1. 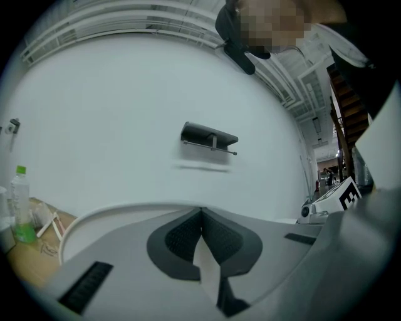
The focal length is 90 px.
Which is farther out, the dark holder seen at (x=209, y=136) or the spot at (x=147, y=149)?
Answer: The dark holder seen at (x=209, y=136)
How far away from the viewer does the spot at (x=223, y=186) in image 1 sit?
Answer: 48.0 cm
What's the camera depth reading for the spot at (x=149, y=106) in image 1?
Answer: 41.1 cm
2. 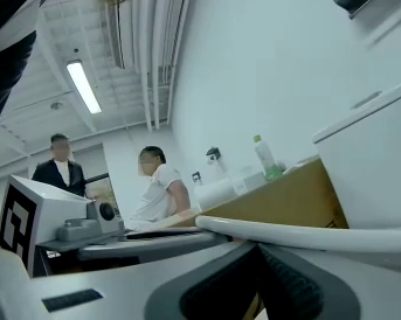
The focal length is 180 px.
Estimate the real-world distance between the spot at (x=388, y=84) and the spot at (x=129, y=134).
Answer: 434.5 cm
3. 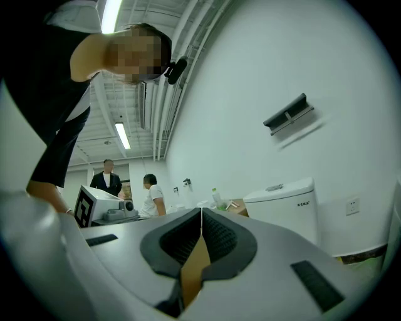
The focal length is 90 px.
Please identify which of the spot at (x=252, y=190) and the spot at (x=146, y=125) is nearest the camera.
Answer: The spot at (x=252, y=190)
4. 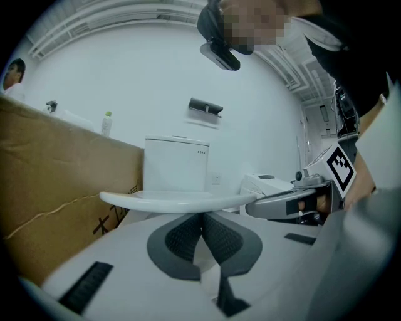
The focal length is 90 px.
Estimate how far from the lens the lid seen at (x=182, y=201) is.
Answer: 9.3 cm
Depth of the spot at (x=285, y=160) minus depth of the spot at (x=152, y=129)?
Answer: 54.8 cm
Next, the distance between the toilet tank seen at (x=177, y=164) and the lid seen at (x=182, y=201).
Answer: 40.5 cm
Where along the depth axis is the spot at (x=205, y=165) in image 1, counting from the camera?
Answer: 46.3 cm
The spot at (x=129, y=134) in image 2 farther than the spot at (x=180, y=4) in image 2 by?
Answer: 248.0 cm
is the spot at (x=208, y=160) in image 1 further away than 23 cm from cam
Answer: Yes
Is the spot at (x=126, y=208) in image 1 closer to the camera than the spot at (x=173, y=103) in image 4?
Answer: Yes
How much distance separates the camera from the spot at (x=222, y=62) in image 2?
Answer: 125.3 cm
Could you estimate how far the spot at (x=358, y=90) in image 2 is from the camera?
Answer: 41.1 cm
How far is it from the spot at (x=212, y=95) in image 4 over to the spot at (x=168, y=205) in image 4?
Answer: 98.8 cm
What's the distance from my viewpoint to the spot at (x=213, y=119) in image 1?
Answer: 54.7 cm
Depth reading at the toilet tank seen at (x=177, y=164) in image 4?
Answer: 48.6 cm
